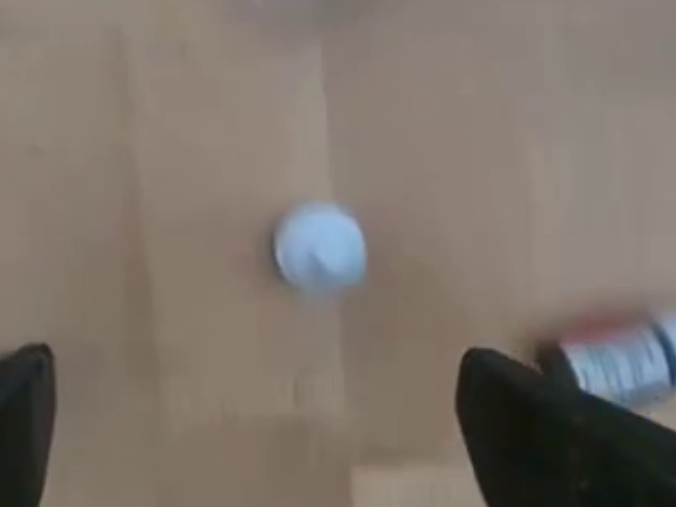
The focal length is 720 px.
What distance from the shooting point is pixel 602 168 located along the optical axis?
0.186 metres

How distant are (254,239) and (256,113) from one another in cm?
3.0

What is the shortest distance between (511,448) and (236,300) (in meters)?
0.092

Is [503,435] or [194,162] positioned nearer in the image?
[503,435]

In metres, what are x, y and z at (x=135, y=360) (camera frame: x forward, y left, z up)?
(0.172, 0.051, -0.027)

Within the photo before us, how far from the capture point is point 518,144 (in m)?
0.183

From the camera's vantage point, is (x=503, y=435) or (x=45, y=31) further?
(x=45, y=31)

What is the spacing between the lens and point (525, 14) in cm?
18.1

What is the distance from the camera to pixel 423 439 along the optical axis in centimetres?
18.4

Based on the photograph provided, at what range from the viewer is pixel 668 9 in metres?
0.185

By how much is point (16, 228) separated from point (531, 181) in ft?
0.415

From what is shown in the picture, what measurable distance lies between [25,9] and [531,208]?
0.132m

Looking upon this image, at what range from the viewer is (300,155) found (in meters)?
0.175

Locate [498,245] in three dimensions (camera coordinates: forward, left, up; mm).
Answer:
(184, -37, 2)

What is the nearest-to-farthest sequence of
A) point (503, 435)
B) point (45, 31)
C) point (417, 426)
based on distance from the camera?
point (503, 435)
point (45, 31)
point (417, 426)

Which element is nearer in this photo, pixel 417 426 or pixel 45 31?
pixel 45 31

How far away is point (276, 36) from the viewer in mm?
172

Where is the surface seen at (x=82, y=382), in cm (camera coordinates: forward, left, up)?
(17.1, 6.5, -3.3)

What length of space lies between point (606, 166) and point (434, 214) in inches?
1.65

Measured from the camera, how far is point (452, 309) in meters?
0.183

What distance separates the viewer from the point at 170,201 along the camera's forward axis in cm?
17.1

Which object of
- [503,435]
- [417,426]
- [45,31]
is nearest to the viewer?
[503,435]

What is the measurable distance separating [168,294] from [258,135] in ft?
0.147
